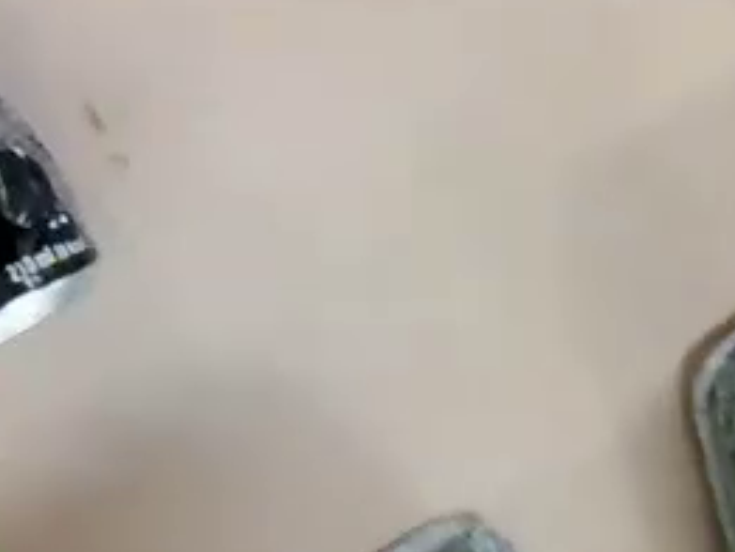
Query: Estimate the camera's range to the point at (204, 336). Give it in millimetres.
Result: Seen from the camera, the point at (204, 336) lies at a depth of 281 millimetres.
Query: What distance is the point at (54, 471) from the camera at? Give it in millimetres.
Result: The z-distance from the camera to the point at (54, 471) is 265 millimetres.
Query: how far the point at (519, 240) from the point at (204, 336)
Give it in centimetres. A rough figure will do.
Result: The real-world distance between the point at (519, 240) and the point at (204, 336) is approximately 11 centimetres.
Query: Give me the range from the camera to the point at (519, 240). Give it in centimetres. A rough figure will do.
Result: The point at (519, 240) appears at a camera distance of 32 centimetres.
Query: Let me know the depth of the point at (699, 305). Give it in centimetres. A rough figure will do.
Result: The camera is separated from the point at (699, 305) by 35 centimetres.
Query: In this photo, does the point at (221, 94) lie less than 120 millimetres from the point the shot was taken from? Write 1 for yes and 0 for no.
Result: 0
